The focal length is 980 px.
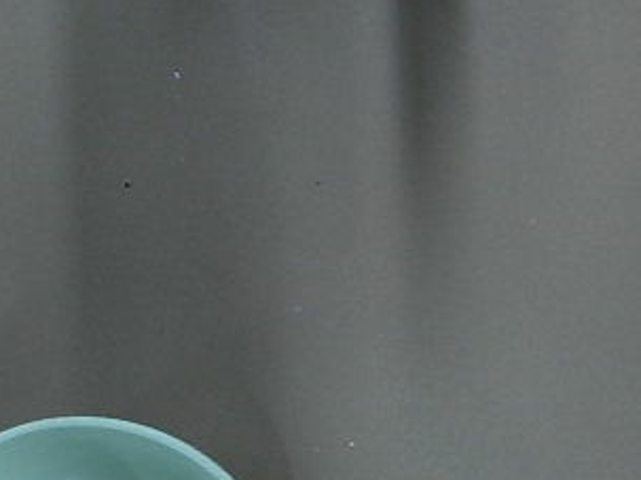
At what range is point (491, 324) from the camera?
353mm

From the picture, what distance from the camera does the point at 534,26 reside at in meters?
0.354

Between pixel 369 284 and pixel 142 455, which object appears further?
pixel 369 284

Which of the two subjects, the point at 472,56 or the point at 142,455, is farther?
the point at 472,56

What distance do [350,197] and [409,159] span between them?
25 millimetres

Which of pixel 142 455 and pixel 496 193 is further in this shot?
pixel 496 193

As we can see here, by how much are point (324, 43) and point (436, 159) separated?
0.058m

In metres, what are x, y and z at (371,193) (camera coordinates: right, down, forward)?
(0.018, -0.017, 0.355)

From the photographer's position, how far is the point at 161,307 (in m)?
0.357

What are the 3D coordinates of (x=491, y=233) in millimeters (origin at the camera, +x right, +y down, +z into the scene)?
(61, -2, 354)

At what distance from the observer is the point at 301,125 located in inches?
14.02

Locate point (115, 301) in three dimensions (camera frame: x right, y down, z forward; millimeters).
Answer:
(-76, 23, 358)

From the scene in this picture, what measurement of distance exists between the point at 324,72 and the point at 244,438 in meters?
0.137

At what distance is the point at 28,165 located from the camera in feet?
1.177

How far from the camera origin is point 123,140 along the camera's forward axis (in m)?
0.358

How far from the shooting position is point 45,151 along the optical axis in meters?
0.359

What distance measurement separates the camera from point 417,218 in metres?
0.354

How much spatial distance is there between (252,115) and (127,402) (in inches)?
4.54

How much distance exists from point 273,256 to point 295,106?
0.181 ft

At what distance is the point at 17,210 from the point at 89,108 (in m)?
0.046

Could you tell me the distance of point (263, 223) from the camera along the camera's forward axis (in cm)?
35.6
